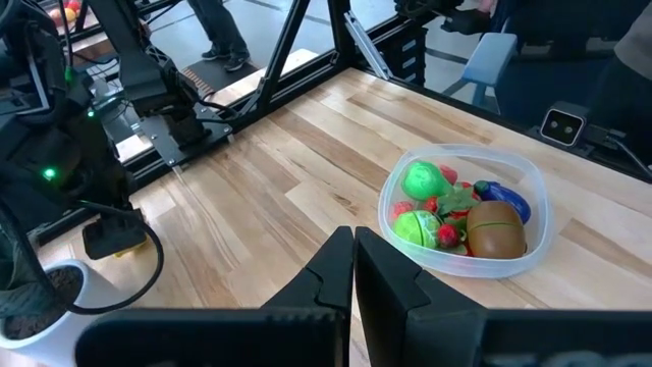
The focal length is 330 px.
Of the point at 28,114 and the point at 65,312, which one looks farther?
the point at 65,312

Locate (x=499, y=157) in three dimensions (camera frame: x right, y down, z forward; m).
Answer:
(0.225, -0.039, 0.432)

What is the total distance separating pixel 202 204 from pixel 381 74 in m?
0.435

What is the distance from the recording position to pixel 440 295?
6.3cm

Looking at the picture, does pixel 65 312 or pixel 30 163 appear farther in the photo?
pixel 65 312

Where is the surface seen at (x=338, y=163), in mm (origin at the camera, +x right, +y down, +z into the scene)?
(16, -37, 521)

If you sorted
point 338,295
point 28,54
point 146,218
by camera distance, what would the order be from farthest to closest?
1. point 146,218
2. point 28,54
3. point 338,295

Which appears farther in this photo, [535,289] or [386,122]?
[386,122]

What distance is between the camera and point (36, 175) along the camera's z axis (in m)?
0.284

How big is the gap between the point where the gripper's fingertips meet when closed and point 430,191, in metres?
0.298

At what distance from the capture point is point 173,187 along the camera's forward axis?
0.561m

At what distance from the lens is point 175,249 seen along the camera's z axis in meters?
0.462

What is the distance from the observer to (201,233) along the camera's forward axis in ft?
1.553

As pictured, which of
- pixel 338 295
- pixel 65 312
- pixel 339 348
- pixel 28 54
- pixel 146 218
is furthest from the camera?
pixel 146 218

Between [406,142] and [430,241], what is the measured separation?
22.9cm

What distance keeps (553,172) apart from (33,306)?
58.8 cm

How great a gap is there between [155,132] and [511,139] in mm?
630

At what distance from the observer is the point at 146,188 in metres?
0.573

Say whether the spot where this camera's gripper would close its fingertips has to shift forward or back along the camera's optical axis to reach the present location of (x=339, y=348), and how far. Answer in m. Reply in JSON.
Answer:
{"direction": "back", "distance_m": 0.073}

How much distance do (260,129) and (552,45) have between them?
38.87 inches

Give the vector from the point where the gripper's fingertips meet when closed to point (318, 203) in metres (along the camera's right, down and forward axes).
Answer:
(-0.025, 0.004, 0.362)

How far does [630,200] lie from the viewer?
371mm

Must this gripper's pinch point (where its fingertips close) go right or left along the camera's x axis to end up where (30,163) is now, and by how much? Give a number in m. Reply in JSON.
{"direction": "left", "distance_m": 0.267}

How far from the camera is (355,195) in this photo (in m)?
0.469

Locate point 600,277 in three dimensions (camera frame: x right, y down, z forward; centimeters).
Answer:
(26.4, 8.8, 31.7)

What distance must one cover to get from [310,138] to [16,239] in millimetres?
405

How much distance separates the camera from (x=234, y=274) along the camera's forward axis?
41.4 cm
